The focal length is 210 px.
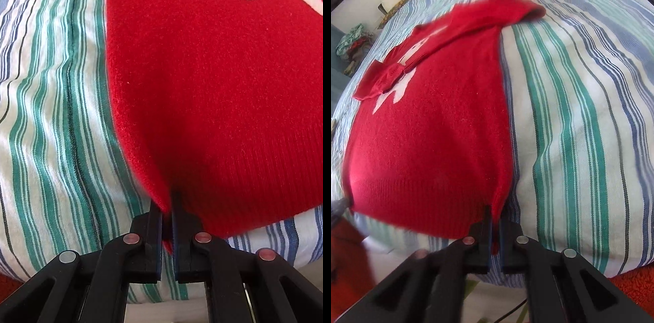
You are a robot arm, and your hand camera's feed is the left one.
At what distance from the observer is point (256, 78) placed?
107 mm

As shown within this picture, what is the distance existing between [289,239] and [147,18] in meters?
0.169

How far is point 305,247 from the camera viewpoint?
91 mm

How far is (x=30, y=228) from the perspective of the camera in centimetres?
9.7

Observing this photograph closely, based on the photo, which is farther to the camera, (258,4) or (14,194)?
(258,4)

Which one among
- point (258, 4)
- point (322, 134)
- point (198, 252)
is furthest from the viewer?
point (258, 4)

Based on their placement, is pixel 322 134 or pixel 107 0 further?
pixel 107 0

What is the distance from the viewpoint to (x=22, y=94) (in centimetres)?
11.9

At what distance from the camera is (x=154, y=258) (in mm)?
68

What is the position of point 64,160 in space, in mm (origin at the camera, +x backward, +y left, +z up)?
(-103, 53, 0)

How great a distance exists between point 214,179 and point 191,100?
0.044 meters

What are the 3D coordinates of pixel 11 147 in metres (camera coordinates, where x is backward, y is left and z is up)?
(-0.105, 0.096, 0.007)

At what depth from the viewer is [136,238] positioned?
0.073m

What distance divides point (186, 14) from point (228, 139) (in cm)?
9.8

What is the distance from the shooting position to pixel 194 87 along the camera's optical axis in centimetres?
10.8

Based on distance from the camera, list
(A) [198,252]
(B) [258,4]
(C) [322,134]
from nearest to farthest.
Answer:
(A) [198,252] < (C) [322,134] < (B) [258,4]

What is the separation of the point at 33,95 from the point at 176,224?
12.3 cm

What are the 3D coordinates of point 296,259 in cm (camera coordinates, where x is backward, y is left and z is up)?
(-9.3, -7.9, -6.1)

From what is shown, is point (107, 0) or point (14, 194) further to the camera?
point (107, 0)

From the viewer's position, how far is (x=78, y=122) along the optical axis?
0.107 meters

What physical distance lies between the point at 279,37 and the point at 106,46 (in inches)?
4.90

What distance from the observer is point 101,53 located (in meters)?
0.123

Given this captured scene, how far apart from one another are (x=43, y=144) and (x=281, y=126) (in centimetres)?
13.7
